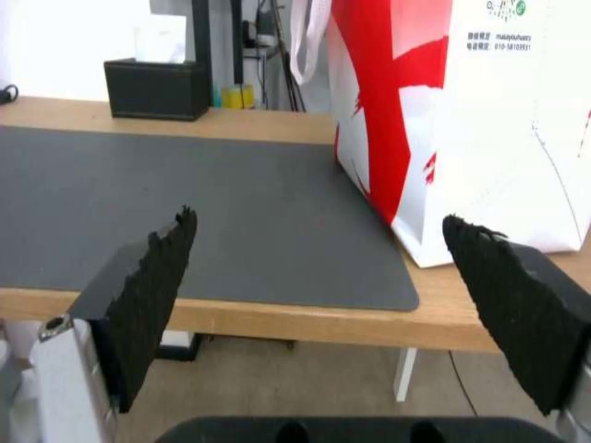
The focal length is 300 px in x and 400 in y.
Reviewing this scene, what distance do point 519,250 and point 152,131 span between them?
0.676 m

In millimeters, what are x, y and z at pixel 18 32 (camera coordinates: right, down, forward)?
(-776, -394, 824)

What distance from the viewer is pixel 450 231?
11.8cm

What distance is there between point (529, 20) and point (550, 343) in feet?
0.854

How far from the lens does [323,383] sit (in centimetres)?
121.4

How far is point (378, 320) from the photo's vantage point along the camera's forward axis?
0.838 feet

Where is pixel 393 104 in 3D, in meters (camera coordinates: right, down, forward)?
(0.091, -0.084, 0.287)

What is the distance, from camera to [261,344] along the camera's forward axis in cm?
133.8

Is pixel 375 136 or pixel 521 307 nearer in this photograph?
pixel 521 307

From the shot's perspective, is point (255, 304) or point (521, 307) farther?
point (255, 304)

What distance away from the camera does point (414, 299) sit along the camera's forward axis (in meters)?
0.270

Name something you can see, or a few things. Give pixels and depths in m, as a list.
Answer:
- table (277,320): 0.258 m

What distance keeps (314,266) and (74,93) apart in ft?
3.060

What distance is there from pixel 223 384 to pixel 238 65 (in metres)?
1.101

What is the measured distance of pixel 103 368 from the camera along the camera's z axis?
0.074 meters

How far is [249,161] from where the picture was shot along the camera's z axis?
51.8 cm

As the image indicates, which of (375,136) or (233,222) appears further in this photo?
(233,222)

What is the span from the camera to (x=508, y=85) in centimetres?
26.1
